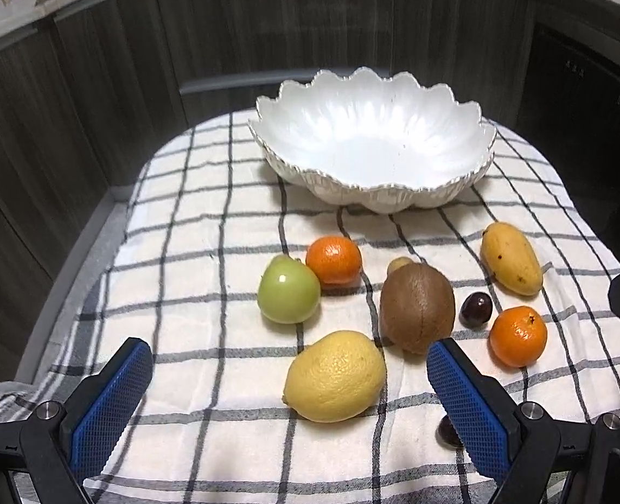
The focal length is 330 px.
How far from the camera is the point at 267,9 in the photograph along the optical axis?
2.149 feet

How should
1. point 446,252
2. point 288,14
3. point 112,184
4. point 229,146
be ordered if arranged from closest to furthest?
point 446,252, point 229,146, point 288,14, point 112,184

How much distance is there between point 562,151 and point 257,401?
852mm

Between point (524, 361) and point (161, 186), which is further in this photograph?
point (161, 186)

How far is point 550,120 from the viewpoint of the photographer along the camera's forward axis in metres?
0.644

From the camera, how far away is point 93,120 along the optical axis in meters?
0.850

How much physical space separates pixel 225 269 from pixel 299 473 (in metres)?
0.184

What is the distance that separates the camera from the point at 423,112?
1.394ft

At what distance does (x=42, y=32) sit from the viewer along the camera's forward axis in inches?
22.06

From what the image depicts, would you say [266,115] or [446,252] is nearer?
[446,252]

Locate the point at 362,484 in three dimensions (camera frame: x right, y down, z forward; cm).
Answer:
(3.5, 14.5, 17.0)

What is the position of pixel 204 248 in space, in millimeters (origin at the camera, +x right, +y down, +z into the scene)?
(-102, -3, 312)

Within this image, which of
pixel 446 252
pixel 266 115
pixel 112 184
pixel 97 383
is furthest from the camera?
pixel 112 184

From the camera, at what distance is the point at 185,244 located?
31.6 cm

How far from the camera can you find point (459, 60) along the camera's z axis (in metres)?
0.732

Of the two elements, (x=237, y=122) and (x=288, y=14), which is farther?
(x=288, y=14)

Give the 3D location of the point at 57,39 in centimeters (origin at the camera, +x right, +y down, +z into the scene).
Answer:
(-73.1, -62.6, 61.7)

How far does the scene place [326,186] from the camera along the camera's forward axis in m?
0.284

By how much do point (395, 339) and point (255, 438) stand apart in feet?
0.380

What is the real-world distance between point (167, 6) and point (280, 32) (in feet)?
1.004

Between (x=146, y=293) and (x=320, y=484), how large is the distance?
21.6 centimetres

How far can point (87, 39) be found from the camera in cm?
64.3

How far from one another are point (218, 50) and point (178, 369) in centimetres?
80.8
